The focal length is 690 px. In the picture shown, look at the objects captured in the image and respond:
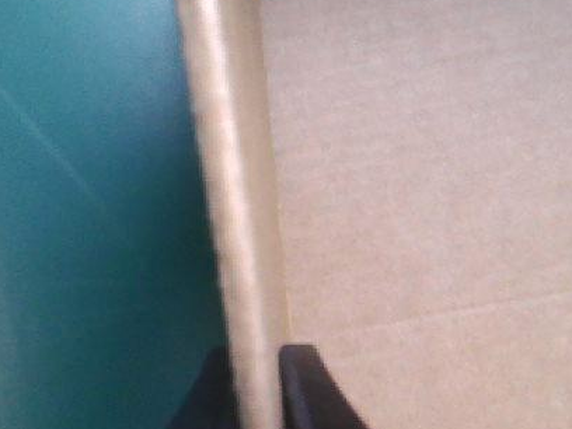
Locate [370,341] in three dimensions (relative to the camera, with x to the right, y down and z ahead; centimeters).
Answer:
(2.3, 3.4, 18.7)

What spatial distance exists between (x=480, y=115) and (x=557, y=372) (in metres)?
0.075

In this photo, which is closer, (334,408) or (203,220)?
(334,408)

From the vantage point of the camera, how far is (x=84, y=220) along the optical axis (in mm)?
191

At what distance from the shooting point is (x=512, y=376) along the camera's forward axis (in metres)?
0.195

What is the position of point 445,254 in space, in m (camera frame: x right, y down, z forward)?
(0.043, 0.011, 0.188)

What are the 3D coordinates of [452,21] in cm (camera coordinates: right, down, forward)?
(4.2, -4.9, 17.9)

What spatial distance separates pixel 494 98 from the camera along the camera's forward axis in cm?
18.4

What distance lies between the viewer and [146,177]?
0.191 m

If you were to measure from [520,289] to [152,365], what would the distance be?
105 millimetres

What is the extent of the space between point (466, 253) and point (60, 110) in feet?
0.380

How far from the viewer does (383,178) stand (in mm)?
183

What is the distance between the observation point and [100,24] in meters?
0.184

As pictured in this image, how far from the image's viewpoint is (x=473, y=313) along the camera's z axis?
0.628 ft

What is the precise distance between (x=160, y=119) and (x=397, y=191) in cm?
6.7

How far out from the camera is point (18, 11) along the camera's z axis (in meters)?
0.181

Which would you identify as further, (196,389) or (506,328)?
(506,328)

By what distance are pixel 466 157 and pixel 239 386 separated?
0.114 metres

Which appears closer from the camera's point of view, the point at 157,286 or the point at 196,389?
the point at 196,389

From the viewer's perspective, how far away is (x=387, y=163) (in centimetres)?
18.3

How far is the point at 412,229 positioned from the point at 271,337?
96mm
